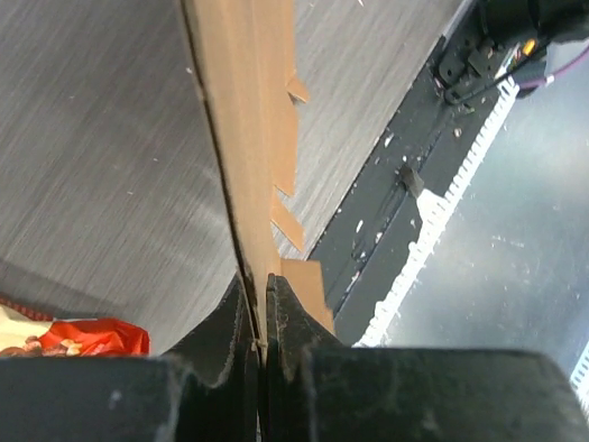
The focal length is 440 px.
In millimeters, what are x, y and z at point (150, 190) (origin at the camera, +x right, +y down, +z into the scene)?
(-121, -26, 364)

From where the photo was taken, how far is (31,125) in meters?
0.320

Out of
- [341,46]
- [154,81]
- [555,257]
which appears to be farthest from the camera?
[555,257]

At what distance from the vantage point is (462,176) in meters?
0.509

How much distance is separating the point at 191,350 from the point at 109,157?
0.308 meters

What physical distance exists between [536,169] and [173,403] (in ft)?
2.031

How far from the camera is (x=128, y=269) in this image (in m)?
0.363

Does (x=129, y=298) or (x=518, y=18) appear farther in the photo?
(x=518, y=18)

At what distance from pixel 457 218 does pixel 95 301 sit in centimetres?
39.1

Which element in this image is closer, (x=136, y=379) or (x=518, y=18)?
(x=136, y=379)

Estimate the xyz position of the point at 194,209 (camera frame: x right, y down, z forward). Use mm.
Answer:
(-88, -10, 382)

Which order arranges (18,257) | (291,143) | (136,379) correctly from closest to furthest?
(136,379), (18,257), (291,143)

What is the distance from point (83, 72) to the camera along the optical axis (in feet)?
1.089

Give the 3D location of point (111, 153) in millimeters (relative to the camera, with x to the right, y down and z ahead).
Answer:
(-147, -55, 347)

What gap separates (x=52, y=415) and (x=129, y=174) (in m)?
0.350

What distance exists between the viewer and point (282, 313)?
0.100 m

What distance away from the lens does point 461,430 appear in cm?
3.1

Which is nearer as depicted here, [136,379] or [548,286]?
[136,379]

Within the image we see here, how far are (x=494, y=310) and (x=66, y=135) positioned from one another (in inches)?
20.18

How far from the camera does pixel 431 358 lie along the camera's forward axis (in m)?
0.035

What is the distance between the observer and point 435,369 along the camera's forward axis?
0.112 ft

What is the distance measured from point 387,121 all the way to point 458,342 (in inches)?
10.99

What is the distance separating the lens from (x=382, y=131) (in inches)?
18.07
